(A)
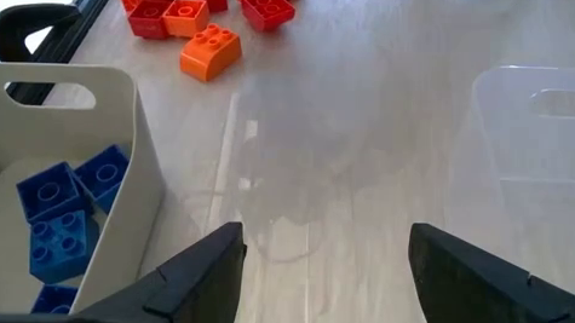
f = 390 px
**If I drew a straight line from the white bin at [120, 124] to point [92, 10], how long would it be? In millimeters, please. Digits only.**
221

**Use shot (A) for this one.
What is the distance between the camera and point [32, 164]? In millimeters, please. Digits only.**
274

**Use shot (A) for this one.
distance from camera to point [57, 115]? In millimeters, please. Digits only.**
243

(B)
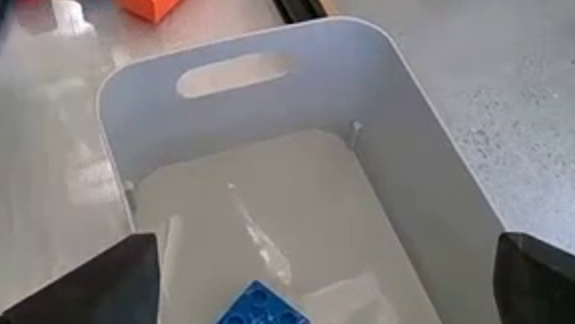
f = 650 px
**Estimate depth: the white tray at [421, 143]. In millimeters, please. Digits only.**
290

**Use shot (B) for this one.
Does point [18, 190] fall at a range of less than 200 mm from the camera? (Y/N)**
N

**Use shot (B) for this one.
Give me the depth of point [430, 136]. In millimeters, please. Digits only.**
284

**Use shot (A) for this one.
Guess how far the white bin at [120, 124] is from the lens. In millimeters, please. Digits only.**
242

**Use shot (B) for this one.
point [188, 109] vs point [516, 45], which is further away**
point [516, 45]

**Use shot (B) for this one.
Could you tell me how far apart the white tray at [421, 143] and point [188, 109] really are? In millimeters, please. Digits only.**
110

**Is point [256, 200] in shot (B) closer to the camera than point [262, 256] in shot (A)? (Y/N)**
N

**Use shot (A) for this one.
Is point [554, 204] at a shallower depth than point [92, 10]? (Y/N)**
Y

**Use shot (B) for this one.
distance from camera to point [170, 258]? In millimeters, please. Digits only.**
315

